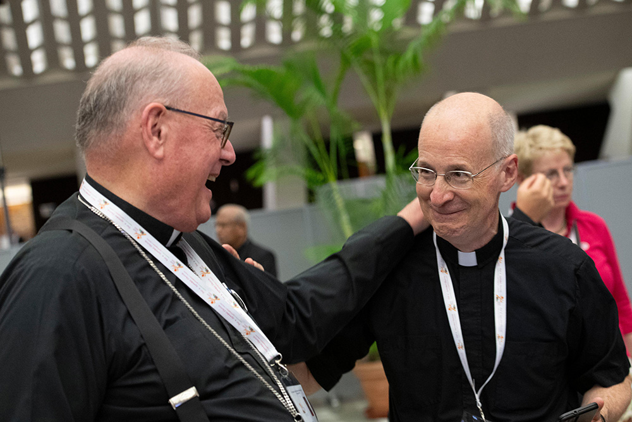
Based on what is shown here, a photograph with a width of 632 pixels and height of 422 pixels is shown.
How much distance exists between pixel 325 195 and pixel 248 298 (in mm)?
4705

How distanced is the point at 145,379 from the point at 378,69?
5165mm

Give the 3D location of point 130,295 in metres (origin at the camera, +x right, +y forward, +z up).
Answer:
(-0.37, 1.20, -0.17)

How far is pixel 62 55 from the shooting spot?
9922 millimetres

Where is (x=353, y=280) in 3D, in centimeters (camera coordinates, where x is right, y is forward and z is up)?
(11, 174, -20)

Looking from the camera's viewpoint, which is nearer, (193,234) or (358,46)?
(193,234)

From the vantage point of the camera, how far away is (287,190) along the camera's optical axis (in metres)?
10.7

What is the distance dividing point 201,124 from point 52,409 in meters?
0.65

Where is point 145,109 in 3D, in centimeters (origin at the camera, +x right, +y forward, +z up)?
(-36, 127, 21)

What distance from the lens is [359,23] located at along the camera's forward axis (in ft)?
19.0

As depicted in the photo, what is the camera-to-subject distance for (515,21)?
1034 cm

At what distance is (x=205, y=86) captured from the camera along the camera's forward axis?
1.38 meters

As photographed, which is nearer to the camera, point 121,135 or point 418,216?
point 121,135

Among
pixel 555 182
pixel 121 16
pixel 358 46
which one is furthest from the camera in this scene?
pixel 121 16

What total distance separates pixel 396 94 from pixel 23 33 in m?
6.57

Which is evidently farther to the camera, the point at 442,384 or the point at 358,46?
the point at 358,46

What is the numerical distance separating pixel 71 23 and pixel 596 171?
7.96 meters

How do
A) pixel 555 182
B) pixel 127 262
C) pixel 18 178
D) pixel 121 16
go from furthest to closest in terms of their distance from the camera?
pixel 18 178, pixel 121 16, pixel 555 182, pixel 127 262

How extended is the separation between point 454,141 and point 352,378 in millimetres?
5908

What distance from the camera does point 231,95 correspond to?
10078mm

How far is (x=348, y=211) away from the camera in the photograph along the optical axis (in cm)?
620

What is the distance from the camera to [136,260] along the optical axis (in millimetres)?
1300

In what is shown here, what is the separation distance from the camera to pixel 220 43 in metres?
10.2
